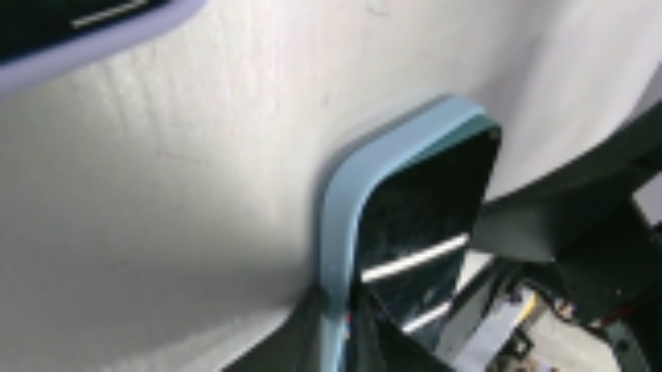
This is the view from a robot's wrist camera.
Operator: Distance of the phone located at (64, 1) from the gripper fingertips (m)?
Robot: 0.116 m.
